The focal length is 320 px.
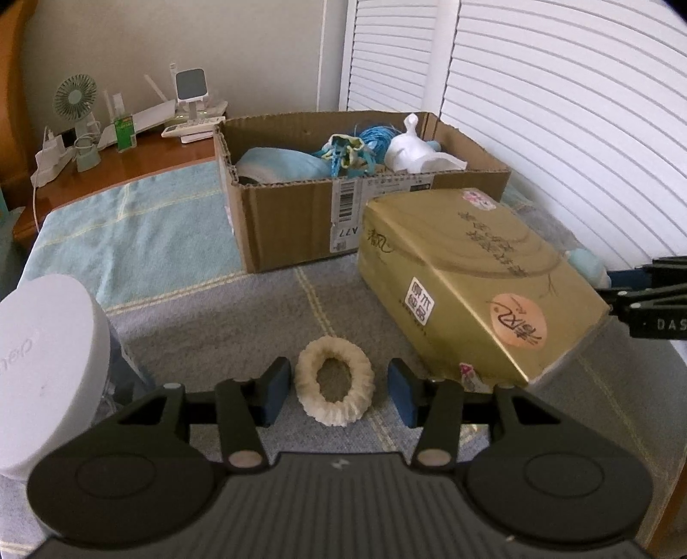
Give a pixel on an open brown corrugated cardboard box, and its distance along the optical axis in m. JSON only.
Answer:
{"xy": [296, 215], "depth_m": 0.181}

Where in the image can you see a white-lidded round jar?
(43,366)

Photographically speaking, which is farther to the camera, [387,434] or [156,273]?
[156,273]

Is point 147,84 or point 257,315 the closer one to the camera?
point 257,315

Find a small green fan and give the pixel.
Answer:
(77,99)

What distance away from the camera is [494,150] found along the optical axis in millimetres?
370

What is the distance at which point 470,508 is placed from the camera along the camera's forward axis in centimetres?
4.3

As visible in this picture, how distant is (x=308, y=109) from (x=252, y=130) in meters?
0.66

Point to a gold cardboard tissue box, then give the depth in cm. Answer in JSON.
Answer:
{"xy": [468, 280], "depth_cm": 13.2}

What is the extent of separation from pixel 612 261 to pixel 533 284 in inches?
9.35

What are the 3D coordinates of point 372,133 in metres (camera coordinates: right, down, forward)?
(0.031, -0.147, 0.280)

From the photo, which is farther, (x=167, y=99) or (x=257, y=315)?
(x=167, y=99)

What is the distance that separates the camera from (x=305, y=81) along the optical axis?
739 mm

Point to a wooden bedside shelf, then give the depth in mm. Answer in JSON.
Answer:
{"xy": [142, 159], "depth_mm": 469}

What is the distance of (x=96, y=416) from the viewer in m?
0.08

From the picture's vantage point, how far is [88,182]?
415 mm

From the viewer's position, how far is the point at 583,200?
0.27 m

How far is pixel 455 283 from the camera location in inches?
5.16

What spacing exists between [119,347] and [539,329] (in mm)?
176

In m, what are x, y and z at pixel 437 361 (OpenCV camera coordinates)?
(0.048, 0.036, 0.151)

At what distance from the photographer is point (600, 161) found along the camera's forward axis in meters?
0.23

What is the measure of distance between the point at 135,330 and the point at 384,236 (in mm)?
158

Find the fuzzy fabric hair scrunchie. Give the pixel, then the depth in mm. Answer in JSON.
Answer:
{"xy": [335, 386], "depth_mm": 155}
